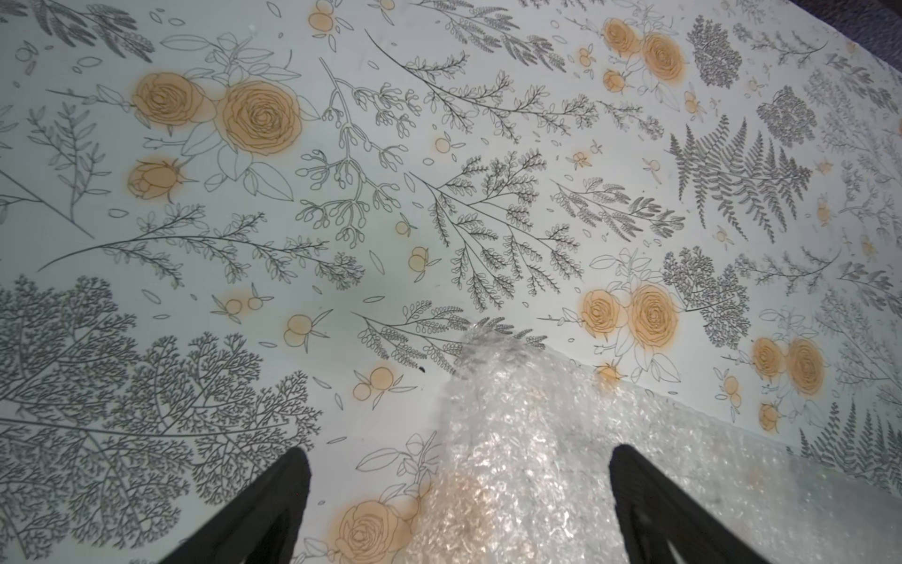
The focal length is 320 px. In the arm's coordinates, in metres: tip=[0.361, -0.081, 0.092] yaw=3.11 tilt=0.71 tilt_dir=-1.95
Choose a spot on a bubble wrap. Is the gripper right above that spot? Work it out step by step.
Bubble wrap: at (518, 502)
Going straight down, the gripper lands at: (415, 411)
Gap right in the image: about 0.058 m
Gap up in the image: about -0.047 m
Image right, in the arm's axes = (cos(yaw), sin(yaw)) = (cos(3.11), sin(3.11)) = (-1.000, 0.032)
Image up, in the arm's axes = (-sin(yaw), cos(yaw)) = (-0.032, -1.000)
Move = gap right * image right + gap up * image up = 0.058 * (-1.000, 0.032) + (-0.047) * (-0.032, -1.000) = (-0.056, 0.049) m
New position = tip + move = (0.361, -0.081) + (-0.056, 0.049) = (0.305, -0.032) m
Distance to move = sqrt((-0.056)^2 + 0.049^2) = 0.074 m
Lined up (within 0.02 m)? 0.074 >= 0.02, so no
